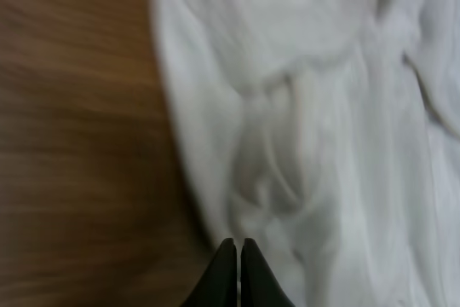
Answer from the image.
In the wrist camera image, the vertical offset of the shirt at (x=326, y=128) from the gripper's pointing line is 18 millimetres up.
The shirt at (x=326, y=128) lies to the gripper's right.
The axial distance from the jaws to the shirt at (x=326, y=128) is 73 millimetres.
